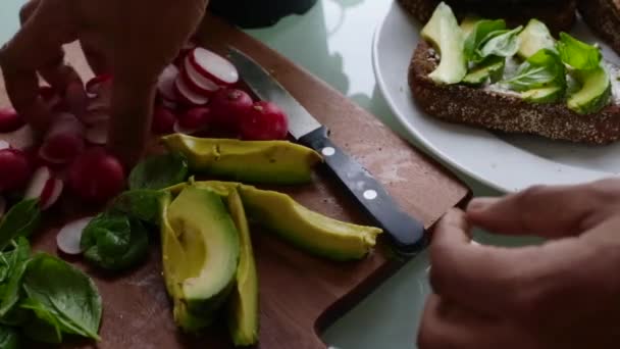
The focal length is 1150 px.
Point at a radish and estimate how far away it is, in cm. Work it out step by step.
Pixel: (96, 176)
Edge pixels: (68, 171), (123, 181)
Size in the image = √((123 - 68)² + (181 - 171)²) = 56 px
True size ≈ 3.4 cm
Distance = focal length × true size / size in the image = 1150 × 3.4 / 56 = 69.8 cm
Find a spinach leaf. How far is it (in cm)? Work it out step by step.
Pixel: (62, 296)
Edge pixels: (29, 263), (99, 337)
Size in the image = √((99 - 29)² + (337 - 263)²) = 102 px
True size ≈ 5.8 cm
Distance = focal length × true size / size in the image = 1150 × 5.8 / 102 = 65.4 cm
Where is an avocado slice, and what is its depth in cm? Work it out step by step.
Pixel: (248, 158)
Edge pixels: (166, 146), (319, 162)
Size in the image = √((319 - 166)² + (162 - 146)²) = 154 px
True size ≈ 9.6 cm
Distance = focal length × true size / size in the image = 1150 × 9.6 / 154 = 71.7 cm
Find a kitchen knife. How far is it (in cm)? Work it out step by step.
Pixel: (334, 158)
Edge pixels: (230, 48), (420, 248)
Size in the image = √((420 - 230)² + (248 - 48)²) = 276 px
True size ≈ 17.2 cm
Distance = focal length × true size / size in the image = 1150 × 17.2 / 276 = 71.7 cm
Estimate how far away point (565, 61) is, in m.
0.763
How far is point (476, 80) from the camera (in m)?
0.764
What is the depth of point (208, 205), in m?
0.662
